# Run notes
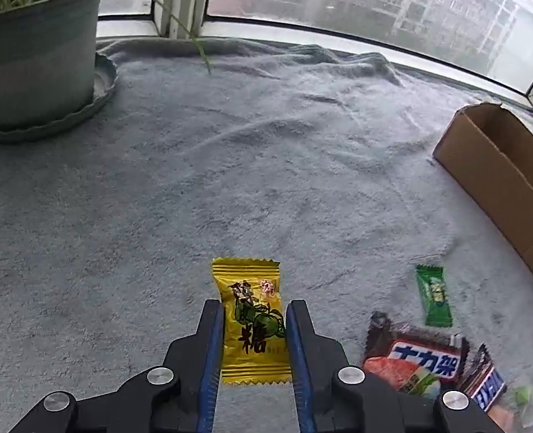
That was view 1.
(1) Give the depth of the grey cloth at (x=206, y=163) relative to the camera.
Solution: 250 mm
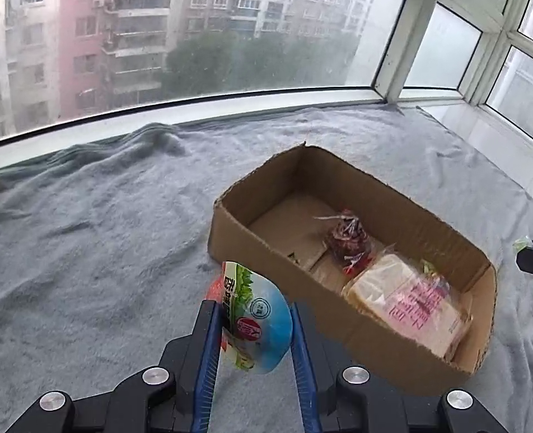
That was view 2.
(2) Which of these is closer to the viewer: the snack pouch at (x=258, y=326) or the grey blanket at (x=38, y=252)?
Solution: the snack pouch
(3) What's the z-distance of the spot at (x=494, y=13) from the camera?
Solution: 849 mm
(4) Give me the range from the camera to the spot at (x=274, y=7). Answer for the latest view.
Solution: 473 mm
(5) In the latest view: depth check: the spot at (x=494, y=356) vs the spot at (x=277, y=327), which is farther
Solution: the spot at (x=494, y=356)
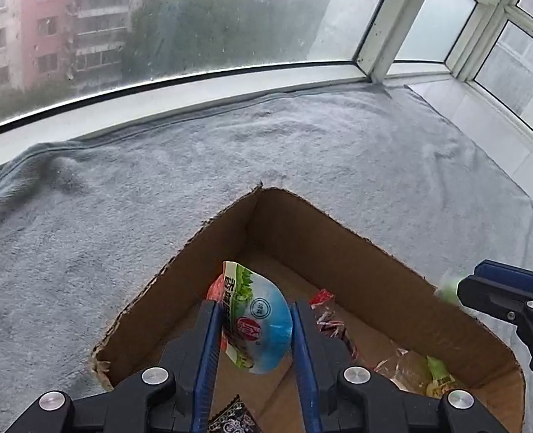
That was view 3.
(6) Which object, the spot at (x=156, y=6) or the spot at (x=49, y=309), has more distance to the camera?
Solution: the spot at (x=156, y=6)
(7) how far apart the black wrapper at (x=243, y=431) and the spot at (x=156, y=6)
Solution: 367 mm
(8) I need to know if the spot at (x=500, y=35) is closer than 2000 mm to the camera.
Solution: yes
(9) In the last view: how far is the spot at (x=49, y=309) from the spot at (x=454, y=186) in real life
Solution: 523 mm
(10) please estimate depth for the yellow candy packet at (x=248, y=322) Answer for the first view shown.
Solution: 116 mm
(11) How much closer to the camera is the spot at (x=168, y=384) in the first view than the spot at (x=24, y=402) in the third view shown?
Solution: 76 mm
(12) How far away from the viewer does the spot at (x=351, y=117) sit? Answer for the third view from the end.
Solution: 351 mm
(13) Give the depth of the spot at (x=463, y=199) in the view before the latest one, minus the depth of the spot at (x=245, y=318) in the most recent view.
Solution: 418 mm
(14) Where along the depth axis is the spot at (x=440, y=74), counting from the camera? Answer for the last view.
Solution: 957 mm
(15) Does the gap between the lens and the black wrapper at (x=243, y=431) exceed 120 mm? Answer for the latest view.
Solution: yes
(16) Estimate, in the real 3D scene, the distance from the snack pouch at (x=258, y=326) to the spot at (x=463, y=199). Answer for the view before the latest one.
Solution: 547 mm
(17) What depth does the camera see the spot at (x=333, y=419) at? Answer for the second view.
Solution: 66 mm
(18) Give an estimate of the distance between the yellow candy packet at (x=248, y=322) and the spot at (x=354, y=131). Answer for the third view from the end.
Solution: 269 mm
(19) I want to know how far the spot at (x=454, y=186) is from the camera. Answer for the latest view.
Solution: 468 mm
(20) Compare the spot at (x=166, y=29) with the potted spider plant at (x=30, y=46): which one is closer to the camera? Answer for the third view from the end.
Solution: the potted spider plant at (x=30, y=46)
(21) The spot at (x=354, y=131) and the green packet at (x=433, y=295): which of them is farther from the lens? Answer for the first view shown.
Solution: the spot at (x=354, y=131)
